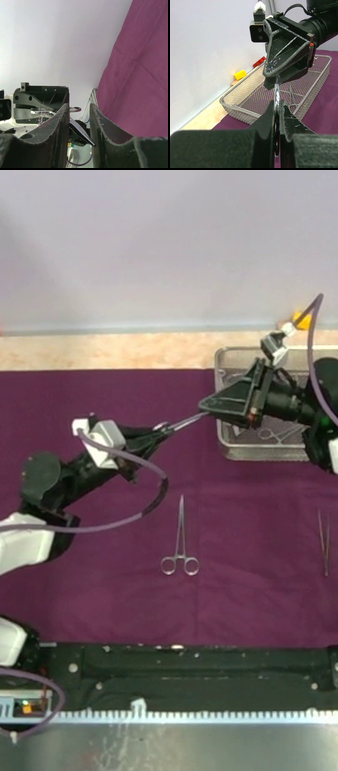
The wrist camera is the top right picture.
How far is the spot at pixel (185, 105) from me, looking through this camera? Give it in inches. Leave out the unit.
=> 22.9
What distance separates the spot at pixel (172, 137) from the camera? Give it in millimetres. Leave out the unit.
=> 36
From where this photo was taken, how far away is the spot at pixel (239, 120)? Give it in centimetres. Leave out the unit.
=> 48.9
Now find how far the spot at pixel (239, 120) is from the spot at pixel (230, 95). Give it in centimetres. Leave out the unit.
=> 9.1
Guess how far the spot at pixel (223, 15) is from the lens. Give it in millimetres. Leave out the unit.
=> 630
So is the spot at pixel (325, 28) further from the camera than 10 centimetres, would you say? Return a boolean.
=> true
